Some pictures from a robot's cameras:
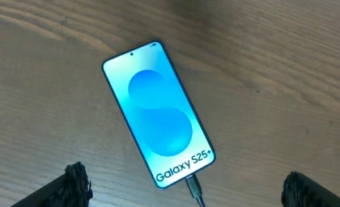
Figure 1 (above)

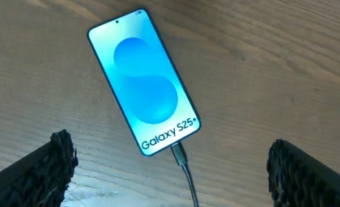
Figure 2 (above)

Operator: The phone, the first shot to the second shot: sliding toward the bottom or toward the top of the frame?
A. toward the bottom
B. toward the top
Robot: B
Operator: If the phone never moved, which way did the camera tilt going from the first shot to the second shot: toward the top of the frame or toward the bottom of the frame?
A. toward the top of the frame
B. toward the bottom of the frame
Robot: B
